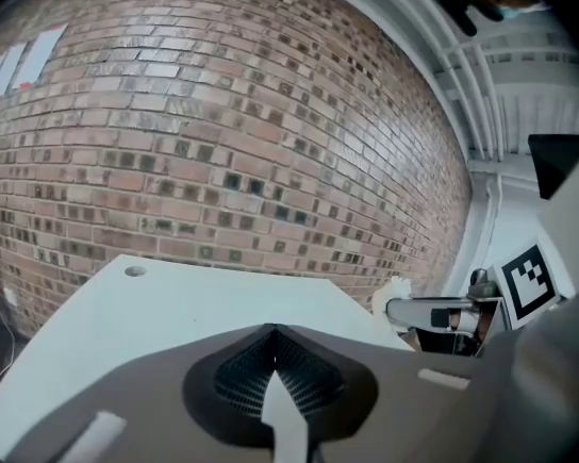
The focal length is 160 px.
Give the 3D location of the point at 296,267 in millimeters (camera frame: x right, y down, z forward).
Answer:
(29, 146, 636)

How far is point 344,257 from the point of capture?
2.427 ft

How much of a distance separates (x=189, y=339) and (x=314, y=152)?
0.639m

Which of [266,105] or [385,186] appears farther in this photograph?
[385,186]

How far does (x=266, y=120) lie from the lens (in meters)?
0.463

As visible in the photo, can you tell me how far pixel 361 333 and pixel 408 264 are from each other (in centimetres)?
101.0

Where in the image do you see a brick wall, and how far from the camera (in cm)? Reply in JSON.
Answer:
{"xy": [208, 134], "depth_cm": 40.0}

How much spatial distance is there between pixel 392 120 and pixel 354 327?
97.8 cm

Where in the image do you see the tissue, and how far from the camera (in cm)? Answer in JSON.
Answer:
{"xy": [396, 291], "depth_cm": 17.7}

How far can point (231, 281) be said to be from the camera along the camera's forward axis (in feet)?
1.434

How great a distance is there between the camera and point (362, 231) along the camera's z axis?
0.753 meters

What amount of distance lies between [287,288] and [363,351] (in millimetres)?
458

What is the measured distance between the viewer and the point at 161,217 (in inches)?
15.36

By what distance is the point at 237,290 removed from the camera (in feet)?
1.329

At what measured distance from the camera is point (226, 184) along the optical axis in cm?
45.7

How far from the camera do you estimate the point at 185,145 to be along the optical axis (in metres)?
0.380

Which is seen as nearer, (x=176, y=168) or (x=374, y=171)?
(x=176, y=168)

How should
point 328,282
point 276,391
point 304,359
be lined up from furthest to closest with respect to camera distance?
point 328,282 > point 276,391 > point 304,359

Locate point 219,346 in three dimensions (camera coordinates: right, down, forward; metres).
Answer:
(-0.036, 0.060, 0.067)
